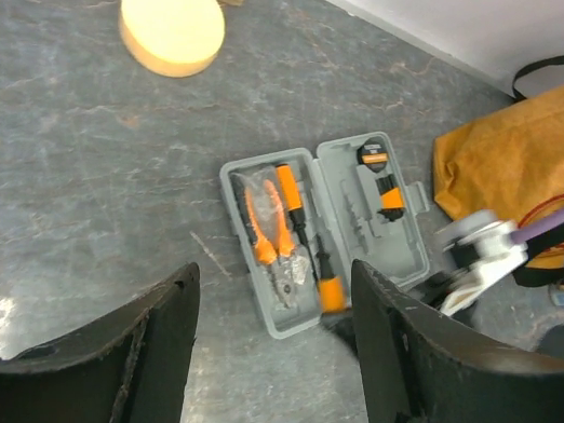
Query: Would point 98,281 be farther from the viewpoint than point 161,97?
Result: no
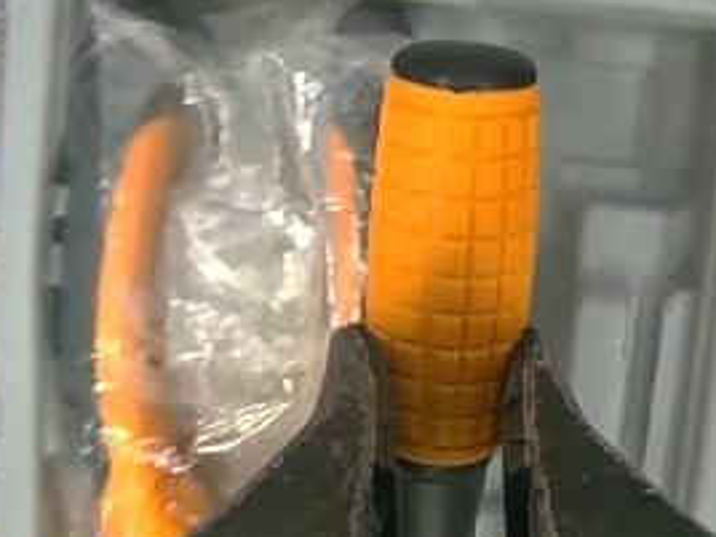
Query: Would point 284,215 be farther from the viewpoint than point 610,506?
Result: yes
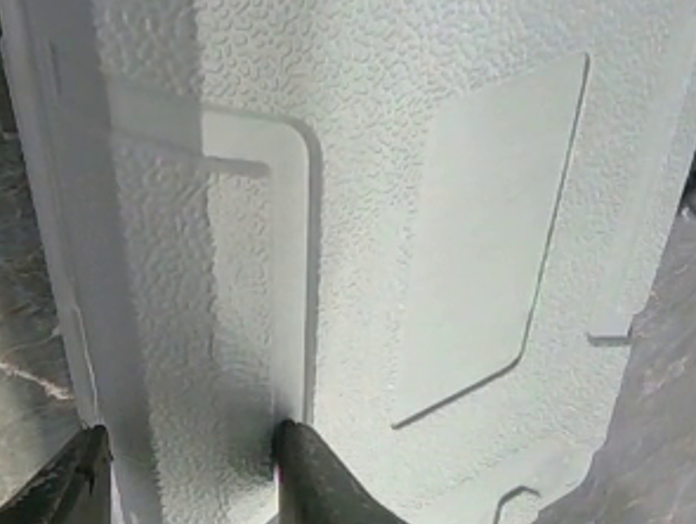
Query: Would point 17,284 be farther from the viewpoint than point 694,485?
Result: no
